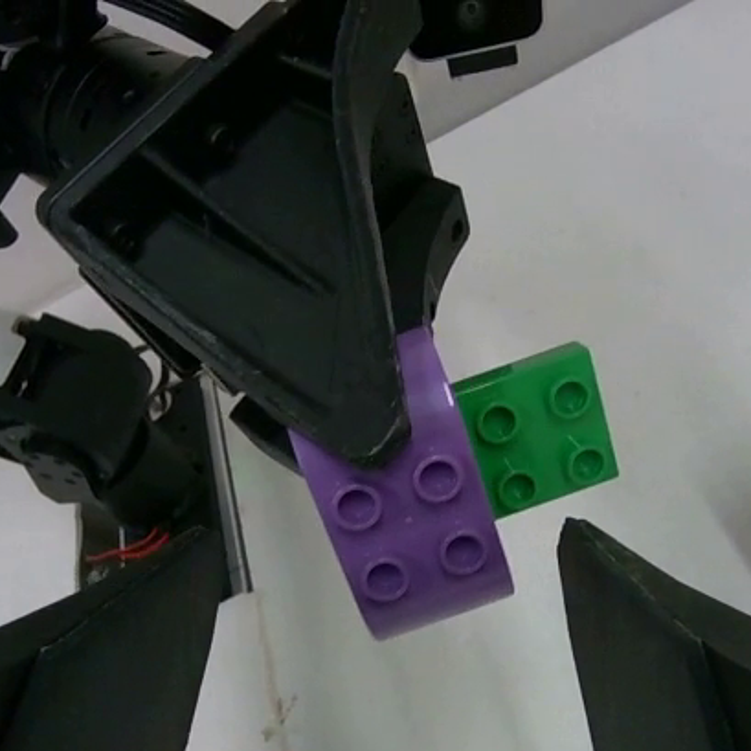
The purple lego located at [408, 524] has a depth from the camera of 14.2 cm.
The arm's lateral step to align the jaws with the purple lego located at [408, 524] is 0.4 cm right.
